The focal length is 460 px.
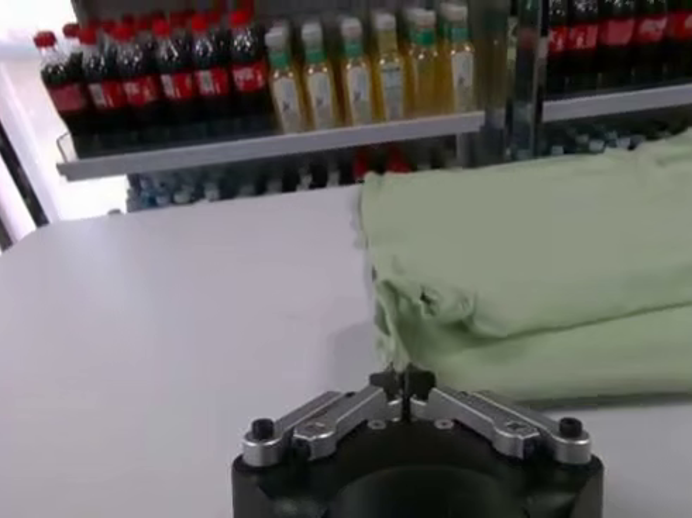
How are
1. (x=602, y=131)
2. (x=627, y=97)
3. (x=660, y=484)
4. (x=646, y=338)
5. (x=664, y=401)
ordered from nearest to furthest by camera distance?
(x=660, y=484), (x=664, y=401), (x=646, y=338), (x=627, y=97), (x=602, y=131)

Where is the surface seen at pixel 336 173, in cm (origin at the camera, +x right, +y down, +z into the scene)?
(-2.2, -21.1, 115.7)

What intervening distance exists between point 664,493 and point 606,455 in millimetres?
24

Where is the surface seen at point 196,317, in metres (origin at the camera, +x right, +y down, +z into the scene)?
(-0.100, 0.039, 0.319)

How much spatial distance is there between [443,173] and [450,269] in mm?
173

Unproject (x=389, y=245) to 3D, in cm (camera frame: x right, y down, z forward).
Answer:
(3.5, -1.0, 36.2)

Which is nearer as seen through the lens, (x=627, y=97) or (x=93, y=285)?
(x=93, y=285)

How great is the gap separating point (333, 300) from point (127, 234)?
0.244 metres

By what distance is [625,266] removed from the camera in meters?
0.302

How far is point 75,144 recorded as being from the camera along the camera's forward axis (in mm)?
1004

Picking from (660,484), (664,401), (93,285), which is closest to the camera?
(660,484)

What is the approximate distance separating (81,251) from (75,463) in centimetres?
25.5

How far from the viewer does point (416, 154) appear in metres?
1.214

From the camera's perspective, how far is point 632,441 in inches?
7.63

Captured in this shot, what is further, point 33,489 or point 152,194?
point 152,194

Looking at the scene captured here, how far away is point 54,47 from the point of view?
0.934 m

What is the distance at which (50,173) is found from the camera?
5.424 feet

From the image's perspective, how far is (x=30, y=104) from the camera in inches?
60.37

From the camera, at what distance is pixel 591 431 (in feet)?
0.663

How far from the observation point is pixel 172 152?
3.208 ft

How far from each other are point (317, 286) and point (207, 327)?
78 mm

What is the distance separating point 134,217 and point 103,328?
196 mm

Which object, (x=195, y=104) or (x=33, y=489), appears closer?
(x=33, y=489)
